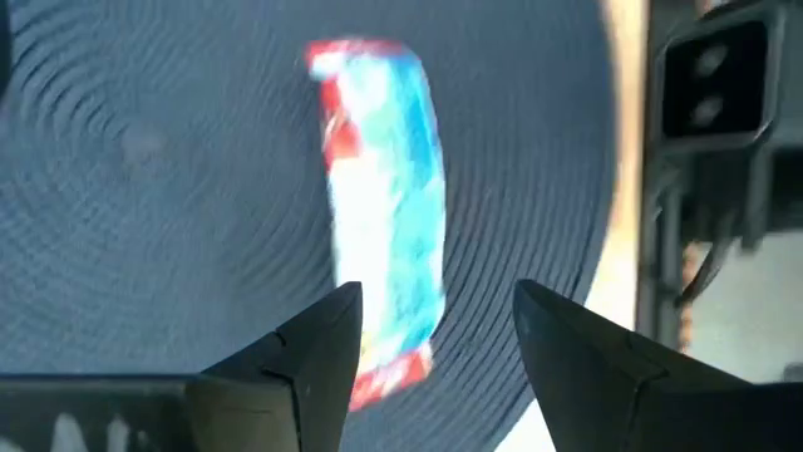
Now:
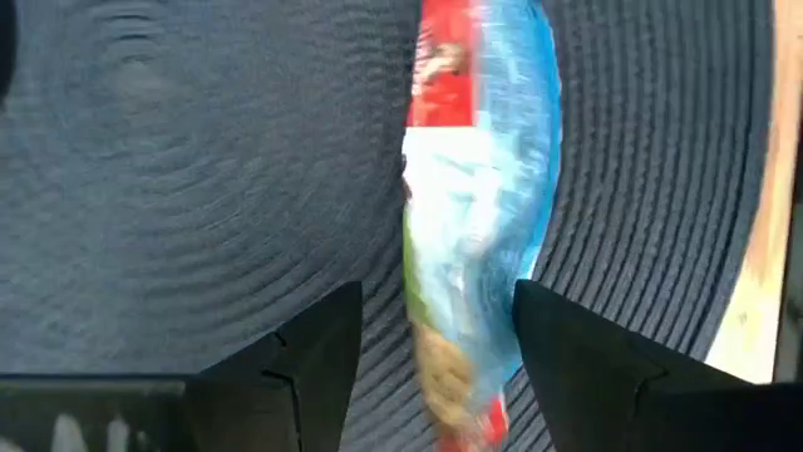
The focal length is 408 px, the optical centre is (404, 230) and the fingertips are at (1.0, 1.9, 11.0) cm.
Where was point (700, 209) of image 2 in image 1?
[568, 210]
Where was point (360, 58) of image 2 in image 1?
[284, 115]
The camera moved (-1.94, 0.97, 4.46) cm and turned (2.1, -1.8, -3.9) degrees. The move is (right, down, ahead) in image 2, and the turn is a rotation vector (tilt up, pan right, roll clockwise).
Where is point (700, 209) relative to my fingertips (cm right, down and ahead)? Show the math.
In image 1: (568, 210)
Lens distortion: small
Corrected for the turn = (568, 210) rotated by (-2.1, 1.8, 3.9) degrees = (583, 237)
Disparity in x = 583 - 700 = -117 px
Pixels from centre = 583 - 404 = 179 px
Depth = (focal length * move right - pixels from centre * move ahead) / disparity = (408 * (-1.94) - 179 * 4.46) / (-117) = (-791.52 - 798.34) / (-117) = -1589.86 / (-117) = 13.6 cm
Right of the camera = (x - centre x) * depth / focal length = (700 - 404) * 13.6 / 408 = 9.9 cm
Down from the camera = (y - centre y) * depth / focal length = (209 - 230) * 13.6 / 408 = -0.7 cm
From the fingertips = (right, down, depth) - fingertips = (9.9, -0.7, 13.6) - (1.0, 1.9, 11.0) = (8.9, -2.6, 2.6) cm
If I closed now, would that point be between the fingertips? no
